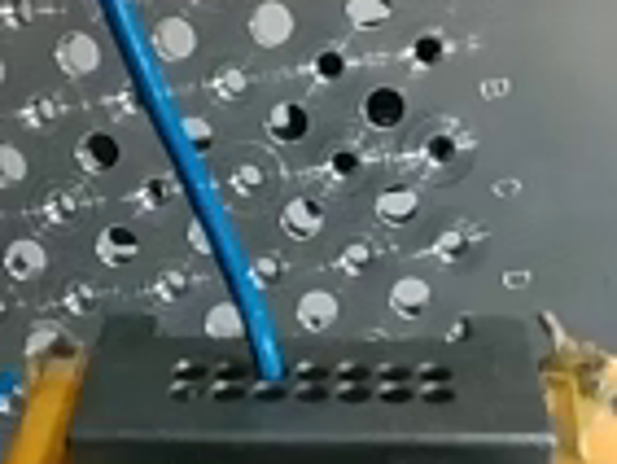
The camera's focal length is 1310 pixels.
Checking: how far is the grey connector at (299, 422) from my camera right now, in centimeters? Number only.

11.9

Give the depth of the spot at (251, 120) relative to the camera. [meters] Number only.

0.274

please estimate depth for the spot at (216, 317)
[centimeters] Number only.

28.3

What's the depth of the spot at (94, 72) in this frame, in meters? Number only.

0.273

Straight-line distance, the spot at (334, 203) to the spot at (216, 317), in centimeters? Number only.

3.6

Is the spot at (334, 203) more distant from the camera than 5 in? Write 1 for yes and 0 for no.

1

